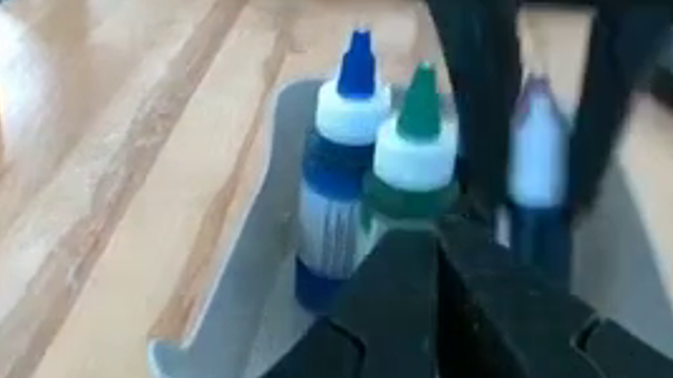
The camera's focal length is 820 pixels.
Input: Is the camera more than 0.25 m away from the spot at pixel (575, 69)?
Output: yes
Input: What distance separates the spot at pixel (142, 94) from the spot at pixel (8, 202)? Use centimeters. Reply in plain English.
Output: The Euclidean distance from the spot at pixel (142, 94) to the spot at pixel (8, 202) measures 13.2 cm.
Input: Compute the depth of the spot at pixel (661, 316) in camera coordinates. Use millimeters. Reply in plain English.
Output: The range from the camera to the spot at pixel (661, 316) is 258 mm.
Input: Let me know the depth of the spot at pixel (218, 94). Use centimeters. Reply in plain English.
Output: The range from the camera to the spot at pixel (218, 94) is 51.4 cm.
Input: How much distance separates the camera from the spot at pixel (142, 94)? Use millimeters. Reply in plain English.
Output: Along the camera's viewing axis, the spot at pixel (142, 94) is 506 mm out.
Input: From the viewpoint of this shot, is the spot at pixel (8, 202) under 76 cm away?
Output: yes
